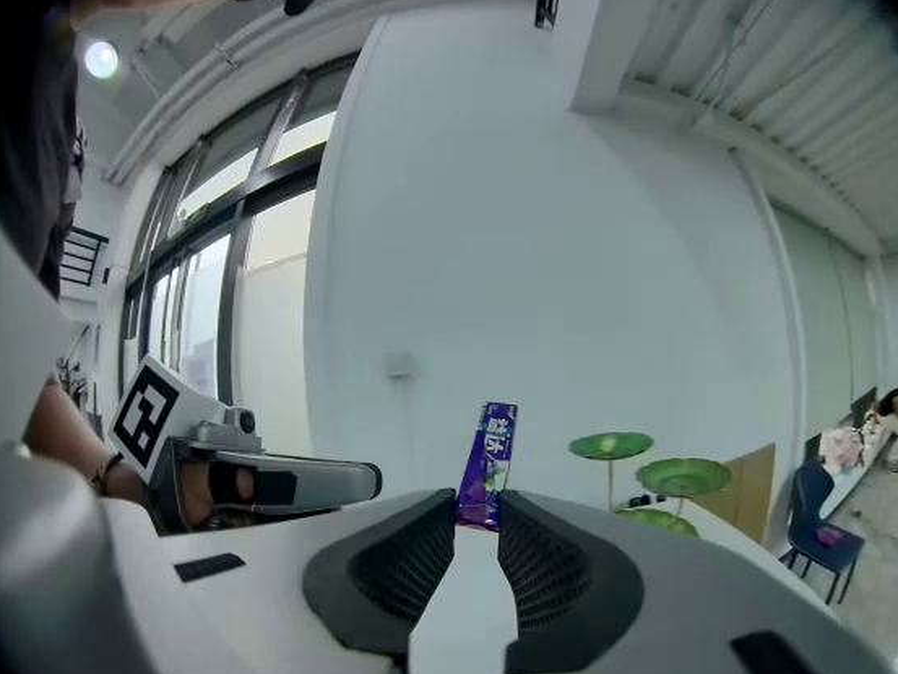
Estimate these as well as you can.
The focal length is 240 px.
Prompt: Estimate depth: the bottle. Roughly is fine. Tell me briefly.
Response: There isn't a bottle in this view.

Prompt: Give the pixel coordinates of a packet.
Response: (487,463)

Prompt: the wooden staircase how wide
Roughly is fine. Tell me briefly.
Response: There isn't a wooden staircase in this view.

